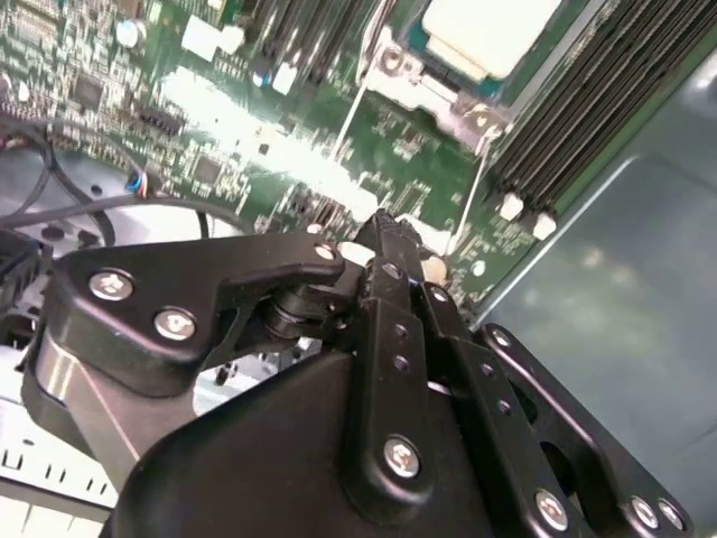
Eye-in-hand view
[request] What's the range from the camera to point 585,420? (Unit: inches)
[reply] 3.9 inches
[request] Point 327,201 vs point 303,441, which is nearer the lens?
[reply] Point 303,441
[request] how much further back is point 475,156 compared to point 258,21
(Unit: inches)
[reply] 1.3 inches
